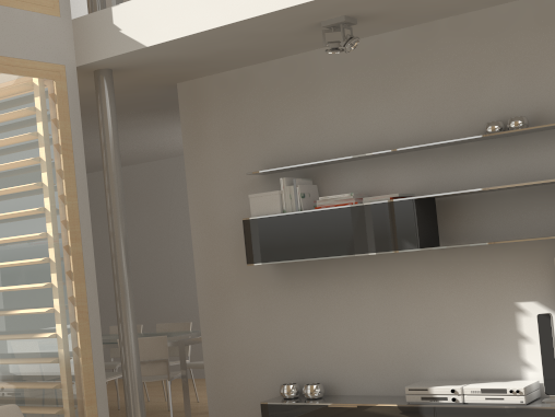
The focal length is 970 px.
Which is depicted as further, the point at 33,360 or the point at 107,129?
the point at 107,129

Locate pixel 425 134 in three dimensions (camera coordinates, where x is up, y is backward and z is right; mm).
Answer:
(445, -6001, 882)

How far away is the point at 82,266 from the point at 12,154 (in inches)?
33.0

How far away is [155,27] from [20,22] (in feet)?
2.65

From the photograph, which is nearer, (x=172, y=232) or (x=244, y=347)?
(x=244, y=347)

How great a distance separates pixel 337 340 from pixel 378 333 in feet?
0.98

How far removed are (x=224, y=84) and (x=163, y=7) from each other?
1198 millimetres

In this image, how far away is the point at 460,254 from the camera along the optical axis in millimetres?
5893

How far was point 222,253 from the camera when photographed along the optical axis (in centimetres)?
680

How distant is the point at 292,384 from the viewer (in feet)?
20.8

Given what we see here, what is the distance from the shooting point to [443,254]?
234 inches

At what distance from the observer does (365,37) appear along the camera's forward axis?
20.3ft

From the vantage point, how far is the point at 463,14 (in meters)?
5.87

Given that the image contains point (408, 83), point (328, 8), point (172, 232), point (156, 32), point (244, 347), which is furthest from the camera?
point (172, 232)

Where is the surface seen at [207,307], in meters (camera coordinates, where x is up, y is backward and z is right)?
(-0.70, -6.88, -0.50)

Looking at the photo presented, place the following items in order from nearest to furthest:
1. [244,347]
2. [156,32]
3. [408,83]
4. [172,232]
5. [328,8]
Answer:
1. [328,8]
2. [156,32]
3. [408,83]
4. [244,347]
5. [172,232]

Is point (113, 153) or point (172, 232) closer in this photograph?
point (113, 153)

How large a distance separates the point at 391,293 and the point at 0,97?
2.66 meters

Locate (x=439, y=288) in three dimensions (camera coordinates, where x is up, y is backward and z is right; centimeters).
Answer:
(-48, -596, 97)

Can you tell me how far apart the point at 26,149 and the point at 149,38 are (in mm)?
973

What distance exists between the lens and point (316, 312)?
21.0 ft

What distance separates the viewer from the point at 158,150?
429 inches

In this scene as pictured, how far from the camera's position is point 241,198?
6706mm
